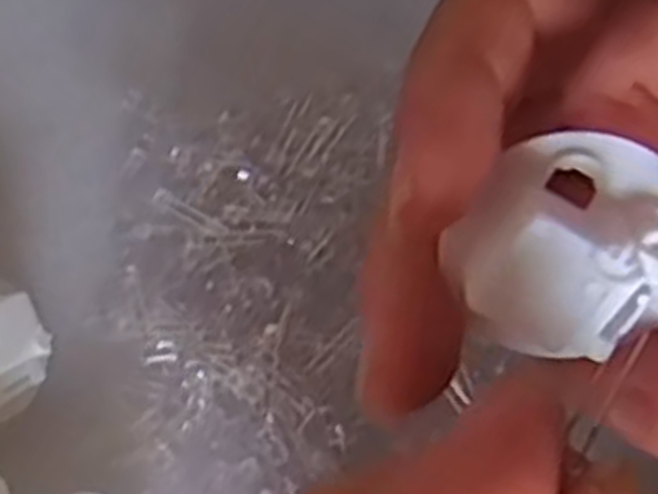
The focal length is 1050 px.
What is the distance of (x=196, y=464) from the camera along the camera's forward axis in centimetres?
24.2

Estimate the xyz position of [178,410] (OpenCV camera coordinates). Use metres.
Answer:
(-0.036, 0.039, 0.244)

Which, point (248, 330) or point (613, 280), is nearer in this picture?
point (613, 280)

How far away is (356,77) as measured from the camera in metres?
0.28

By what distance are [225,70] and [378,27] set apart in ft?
0.14

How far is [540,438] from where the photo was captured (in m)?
0.12

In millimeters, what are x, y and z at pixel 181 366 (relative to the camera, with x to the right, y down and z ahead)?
(-35, 28, 246)

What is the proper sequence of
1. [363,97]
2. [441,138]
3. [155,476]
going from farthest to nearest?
[363,97], [155,476], [441,138]

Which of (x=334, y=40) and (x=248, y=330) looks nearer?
(x=248, y=330)

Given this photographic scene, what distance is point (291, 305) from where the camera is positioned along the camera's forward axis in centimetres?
25.6

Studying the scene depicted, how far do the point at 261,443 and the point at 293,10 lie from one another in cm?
11.3

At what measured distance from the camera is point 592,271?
142 millimetres

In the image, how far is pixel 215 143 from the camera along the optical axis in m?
0.27

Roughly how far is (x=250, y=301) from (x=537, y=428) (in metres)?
0.14

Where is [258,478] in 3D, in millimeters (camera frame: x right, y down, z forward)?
(-17, 54, 243)

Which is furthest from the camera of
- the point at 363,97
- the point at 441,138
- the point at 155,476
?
the point at 363,97

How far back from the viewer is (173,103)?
0.878 feet

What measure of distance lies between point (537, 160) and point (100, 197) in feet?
0.45

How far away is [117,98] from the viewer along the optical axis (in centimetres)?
26.6

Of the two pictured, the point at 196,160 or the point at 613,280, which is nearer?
the point at 613,280

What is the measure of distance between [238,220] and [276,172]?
0.02 meters

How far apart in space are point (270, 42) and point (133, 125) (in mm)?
42

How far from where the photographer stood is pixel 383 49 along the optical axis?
0.919 ft
